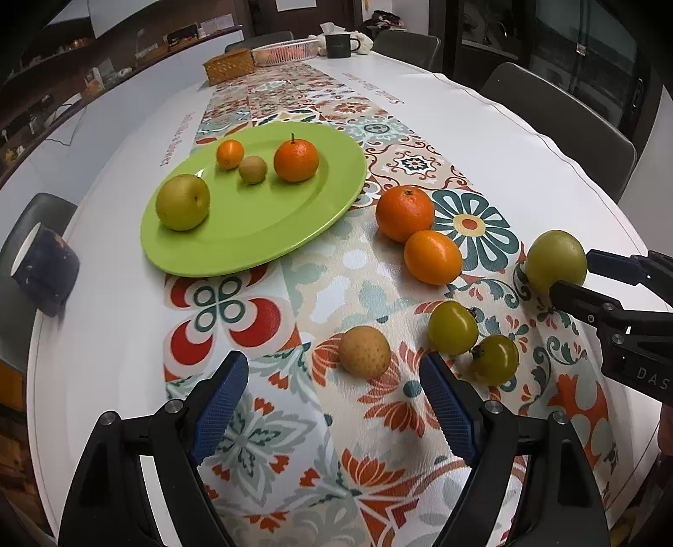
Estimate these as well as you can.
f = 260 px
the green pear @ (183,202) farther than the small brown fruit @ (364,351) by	0.050 meters
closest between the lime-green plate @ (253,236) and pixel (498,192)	the lime-green plate @ (253,236)
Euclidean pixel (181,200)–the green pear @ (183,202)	0.003 meters
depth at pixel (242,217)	0.200 meters
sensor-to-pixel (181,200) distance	0.167 meters
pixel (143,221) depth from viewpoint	0.193 meters
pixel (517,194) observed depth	0.205 meters
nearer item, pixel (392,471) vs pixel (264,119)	pixel (392,471)
